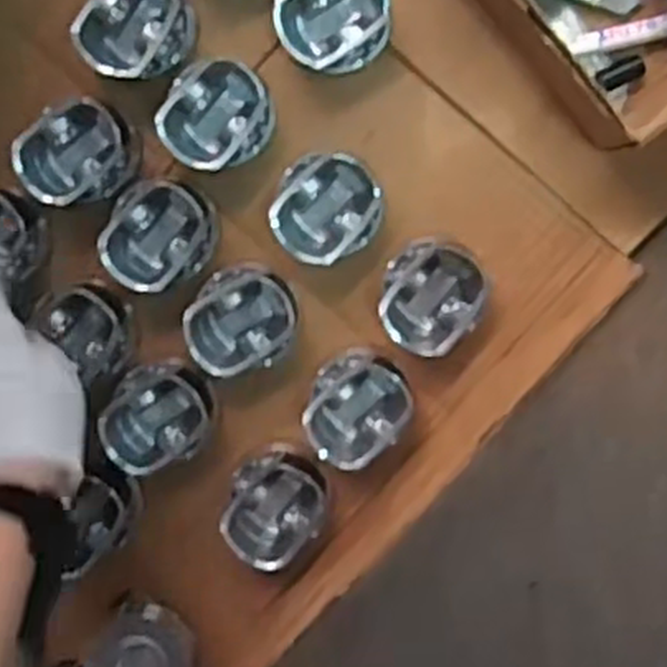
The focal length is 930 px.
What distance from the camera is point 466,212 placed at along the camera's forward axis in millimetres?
670

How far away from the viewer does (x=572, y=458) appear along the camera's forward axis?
0.527 m

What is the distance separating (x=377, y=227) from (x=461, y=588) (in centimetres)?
25.3

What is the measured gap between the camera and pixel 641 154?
2.123 feet

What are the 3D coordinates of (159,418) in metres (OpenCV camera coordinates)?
(-0.129, 0.062, 0.697)

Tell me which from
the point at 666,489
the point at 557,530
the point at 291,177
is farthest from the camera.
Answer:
the point at 291,177

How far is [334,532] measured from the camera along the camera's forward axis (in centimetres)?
70.7

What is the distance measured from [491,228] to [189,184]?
22.1 centimetres

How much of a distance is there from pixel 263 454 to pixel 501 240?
23.8 centimetres

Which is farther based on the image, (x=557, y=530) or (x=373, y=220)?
(x=373, y=220)

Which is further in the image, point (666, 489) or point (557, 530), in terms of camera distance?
point (557, 530)

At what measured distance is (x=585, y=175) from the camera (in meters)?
0.655

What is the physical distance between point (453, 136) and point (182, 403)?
0.913 feet

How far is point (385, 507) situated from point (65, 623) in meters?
0.263

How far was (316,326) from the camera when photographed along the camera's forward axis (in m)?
0.694

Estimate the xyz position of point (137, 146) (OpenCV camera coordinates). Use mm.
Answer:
(-140, -135, 660)

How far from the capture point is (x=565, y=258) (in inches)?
26.48

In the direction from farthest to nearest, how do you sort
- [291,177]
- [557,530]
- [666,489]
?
[291,177], [557,530], [666,489]

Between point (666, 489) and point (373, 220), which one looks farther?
point (373, 220)

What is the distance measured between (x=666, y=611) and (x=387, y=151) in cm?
38.7

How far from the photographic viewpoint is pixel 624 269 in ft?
2.100

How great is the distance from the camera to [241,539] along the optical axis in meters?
0.697

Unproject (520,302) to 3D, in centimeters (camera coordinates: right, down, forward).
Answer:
(13.6, -2.3, 68.2)
